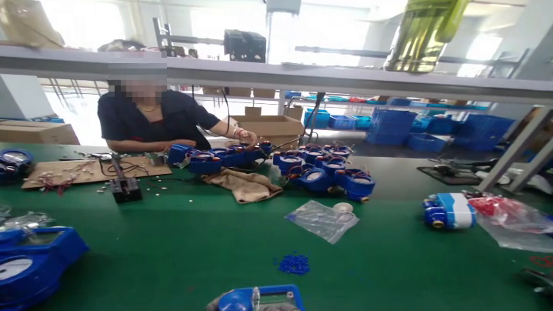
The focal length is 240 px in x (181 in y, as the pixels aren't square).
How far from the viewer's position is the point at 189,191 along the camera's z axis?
817mm

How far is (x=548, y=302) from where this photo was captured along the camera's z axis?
422mm

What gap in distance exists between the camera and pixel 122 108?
3.898ft

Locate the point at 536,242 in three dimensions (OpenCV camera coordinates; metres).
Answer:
(0.763, 0.336, 0.645)

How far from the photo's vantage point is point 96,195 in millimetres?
769

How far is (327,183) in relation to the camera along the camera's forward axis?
806 millimetres

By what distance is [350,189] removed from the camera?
2.564ft

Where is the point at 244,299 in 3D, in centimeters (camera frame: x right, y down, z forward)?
(-4.1, 24.6, 26.5)

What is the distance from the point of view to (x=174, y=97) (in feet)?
4.10

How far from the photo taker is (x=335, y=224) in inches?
24.02

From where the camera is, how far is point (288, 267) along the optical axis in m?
0.45

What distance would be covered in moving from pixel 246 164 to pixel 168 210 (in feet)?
1.58

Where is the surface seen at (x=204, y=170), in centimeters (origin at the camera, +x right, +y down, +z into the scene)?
(-28.0, 8.3, 92.2)
